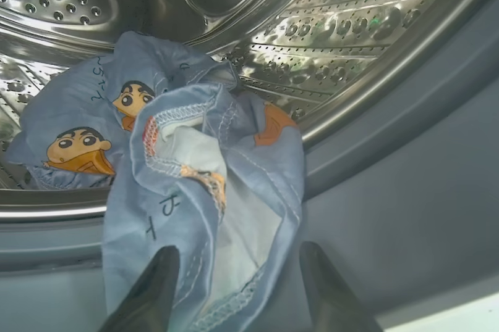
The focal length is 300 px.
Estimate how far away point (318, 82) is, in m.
0.287
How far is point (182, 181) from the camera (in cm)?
11.1
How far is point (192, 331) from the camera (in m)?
0.102
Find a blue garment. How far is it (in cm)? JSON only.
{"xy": [199, 186], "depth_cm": 10.9}
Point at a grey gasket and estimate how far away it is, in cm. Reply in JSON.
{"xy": [471, 168], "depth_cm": 8.6}
